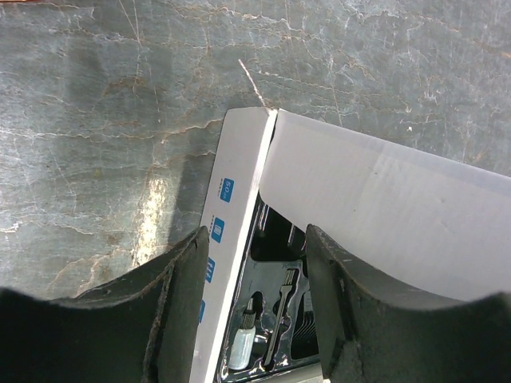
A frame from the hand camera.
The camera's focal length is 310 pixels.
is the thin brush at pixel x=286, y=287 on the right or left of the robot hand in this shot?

Right.

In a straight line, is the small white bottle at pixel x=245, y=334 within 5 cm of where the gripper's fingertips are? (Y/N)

N.

